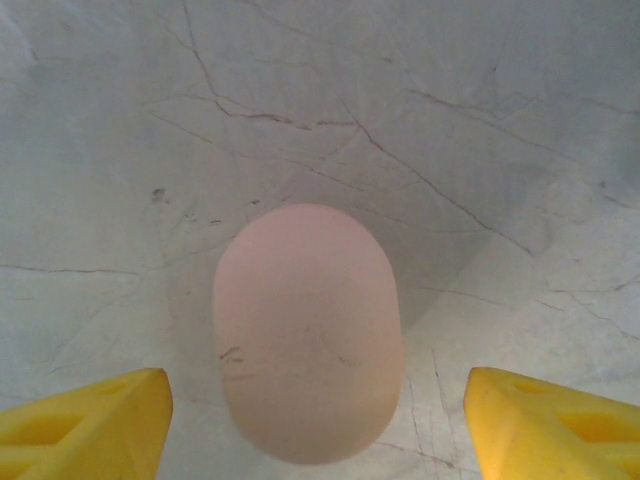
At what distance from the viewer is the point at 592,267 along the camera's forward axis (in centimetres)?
10.9

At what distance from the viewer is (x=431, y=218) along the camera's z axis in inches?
4.16

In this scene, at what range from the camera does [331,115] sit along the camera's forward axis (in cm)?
10.1

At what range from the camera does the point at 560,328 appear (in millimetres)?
111

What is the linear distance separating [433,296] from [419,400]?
31mm

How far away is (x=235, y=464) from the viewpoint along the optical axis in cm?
11.6

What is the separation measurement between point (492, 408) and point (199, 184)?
0.09m

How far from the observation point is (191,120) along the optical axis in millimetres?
101

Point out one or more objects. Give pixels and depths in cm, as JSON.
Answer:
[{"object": "tabletop", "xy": [450, 120], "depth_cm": 10.2}]

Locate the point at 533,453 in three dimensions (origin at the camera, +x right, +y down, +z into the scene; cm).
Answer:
(3.7, 3.6, 6.6)

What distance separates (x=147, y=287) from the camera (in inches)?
4.22

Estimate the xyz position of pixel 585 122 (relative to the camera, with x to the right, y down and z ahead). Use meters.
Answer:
(0.072, -0.031, 0.103)

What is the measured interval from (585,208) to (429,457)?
0.277ft

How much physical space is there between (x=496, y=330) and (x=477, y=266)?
0.065ft

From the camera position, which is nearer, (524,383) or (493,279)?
(524,383)

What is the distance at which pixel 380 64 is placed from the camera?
0.10m

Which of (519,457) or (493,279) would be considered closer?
(519,457)
